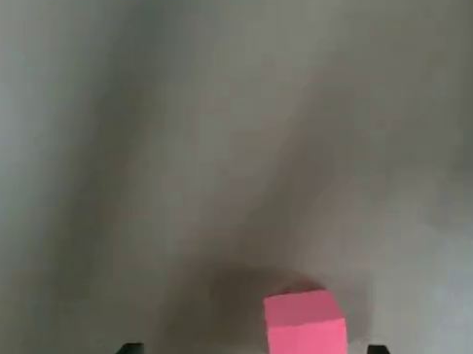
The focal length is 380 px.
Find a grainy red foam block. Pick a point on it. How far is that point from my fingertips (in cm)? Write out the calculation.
Where the fingertips would meet: at (258, 350), depth: about 15.6 cm
Grainy red foam block: at (308, 336), depth: about 27.9 cm
Forward = object depth - fingertip depth = 27.9 - 15.6 = 12.3 cm
Right of the fingertips: about 3.0 cm
Down from the fingertips: about 3.0 cm
Straight-line distance = sqrt(forward^2 + right^2 + down^2) = sqrt(12.3^2 + 3.0^2 + 3.0^2) = 13.0 cm
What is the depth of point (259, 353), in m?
0.351
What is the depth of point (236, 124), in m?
0.307
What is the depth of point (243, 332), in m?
0.345
